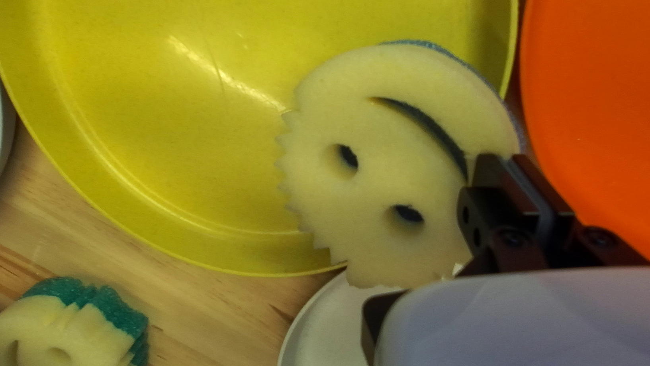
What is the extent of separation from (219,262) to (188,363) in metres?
0.117

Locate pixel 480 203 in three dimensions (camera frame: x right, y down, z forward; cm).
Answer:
(5.0, 0.7, 13.5)

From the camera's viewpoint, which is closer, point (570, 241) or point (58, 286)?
point (570, 241)

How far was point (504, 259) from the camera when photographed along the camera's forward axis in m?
0.103

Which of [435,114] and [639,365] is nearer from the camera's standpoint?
[639,365]

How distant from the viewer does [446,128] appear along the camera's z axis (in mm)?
147

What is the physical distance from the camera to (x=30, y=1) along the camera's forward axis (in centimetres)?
22.2

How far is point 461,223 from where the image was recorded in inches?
5.79

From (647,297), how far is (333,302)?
0.698 feet

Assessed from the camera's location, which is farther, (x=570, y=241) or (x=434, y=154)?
(x=434, y=154)

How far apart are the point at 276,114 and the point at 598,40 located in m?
0.160

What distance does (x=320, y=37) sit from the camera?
212 millimetres

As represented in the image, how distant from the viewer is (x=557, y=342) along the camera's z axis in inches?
2.59

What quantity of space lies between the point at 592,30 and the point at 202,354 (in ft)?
1.019

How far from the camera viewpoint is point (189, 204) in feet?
0.846

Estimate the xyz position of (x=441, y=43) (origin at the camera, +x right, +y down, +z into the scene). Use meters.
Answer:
(0.057, -0.067, 0.205)

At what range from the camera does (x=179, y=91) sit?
23.3 centimetres

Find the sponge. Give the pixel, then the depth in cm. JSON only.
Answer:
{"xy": [379, 162], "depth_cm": 16.0}
